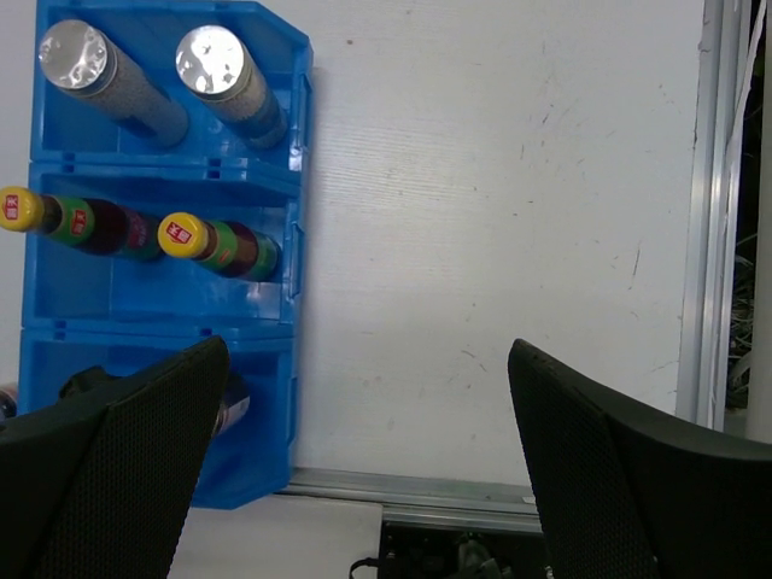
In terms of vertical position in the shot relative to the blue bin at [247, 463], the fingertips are further up.
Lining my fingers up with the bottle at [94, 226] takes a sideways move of 24.8 centimeters to the left.
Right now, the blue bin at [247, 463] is 41.4 centimeters from the gripper tips.
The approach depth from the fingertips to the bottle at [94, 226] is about 22.1 centimeters.
